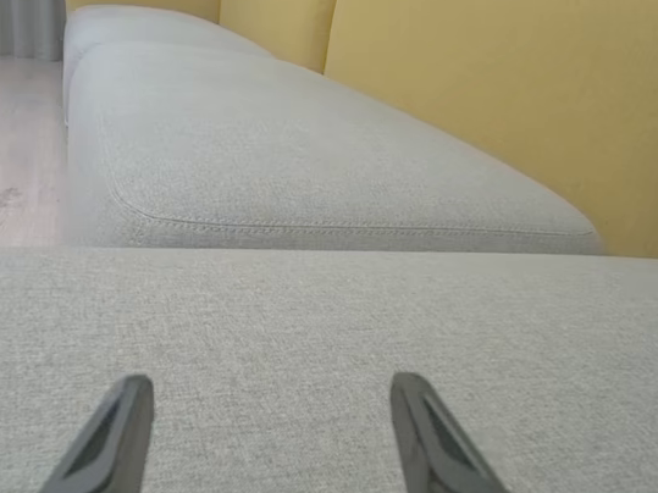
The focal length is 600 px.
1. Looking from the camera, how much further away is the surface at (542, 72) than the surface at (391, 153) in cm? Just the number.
18.0
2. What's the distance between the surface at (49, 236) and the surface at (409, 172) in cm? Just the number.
87.8
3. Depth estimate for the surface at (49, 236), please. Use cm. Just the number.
123.2
